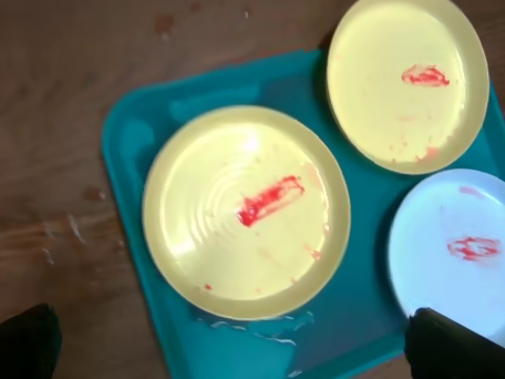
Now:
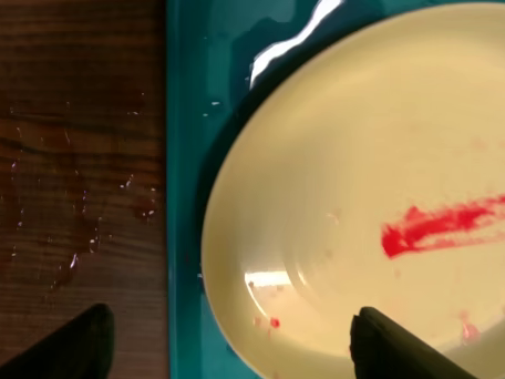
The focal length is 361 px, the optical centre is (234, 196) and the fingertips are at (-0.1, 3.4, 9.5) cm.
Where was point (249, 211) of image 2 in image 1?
[166, 225]
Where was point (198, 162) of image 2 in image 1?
[135, 214]
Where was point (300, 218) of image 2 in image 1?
[193, 221]
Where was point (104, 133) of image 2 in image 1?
[87, 214]
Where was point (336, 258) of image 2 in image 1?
[221, 236]
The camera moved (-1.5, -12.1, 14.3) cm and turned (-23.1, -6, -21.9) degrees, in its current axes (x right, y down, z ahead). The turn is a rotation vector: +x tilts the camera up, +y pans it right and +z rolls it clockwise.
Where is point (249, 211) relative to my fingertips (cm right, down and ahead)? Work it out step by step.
In image 1: (166, 225)
Lens distortion: small
Without the rotation = (166, 225) rotated by (23.1, 6, 21.9) degrees = (224, 57)
Shift in y = 57 - 211 = -154 px
Pixels from centre = 57 - 196 = -139 px
Depth = (focal length · move down - pixels from centre · move ahead) / shift = (361 · (-12.1) - (-139) · 14.3) / (-154) = (-4368.1 - (-1987.7)) / (-154) = -2380.4 / (-154) = 15.5 cm
Right of the camera = (x - centre x) · depth / focal length = (249 - 234) · 15.5 / 361 = 0.6 cm
Down from the camera = (y - centre y) · depth / focal length = (211 - 196) · 15.5 / 361 = 0.6 cm
From the fingertips = (right, down, depth) - fingertips = (0.6, 0.6, 15.5) - (-0.1, 3.4, 9.5) = (0.7, -2.8, 6.0) cm
Between the fingers? no
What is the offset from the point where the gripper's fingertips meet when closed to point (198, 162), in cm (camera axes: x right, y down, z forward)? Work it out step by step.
In image 1: (135, 214)
Lens distortion: small
Without the rotation = (135, 214) rotated by (23.1, 6, 21.9) degrees = (197, 33)
Shift in y = 33 - 162 = -129 px
Pixels from centre = 33 - 196 = -163 px
Depth = (focal length · move down - pixels from centre · move ahead) / shift = (361 · (-12.1) - (-163) · 14.3) / (-129) = (-4368.1 - (-2330.9)) / (-129) = -2037.2 / (-129) = 15.8 cm
Right of the camera = (x - centre x) · depth / focal length = (198 - 234) · 15.8 / 361 = -1.6 cm
Down from the camera = (y - centre y) · depth / focal length = (162 - 196) · 15.8 / 361 = -1.5 cm
From the fingertips = (right, down, depth) - fingertips = (-1.6, -1.5, 15.8) - (-0.1, 3.4, 9.5) = (-1.5, -4.9, 6.3) cm
Between the fingers? no
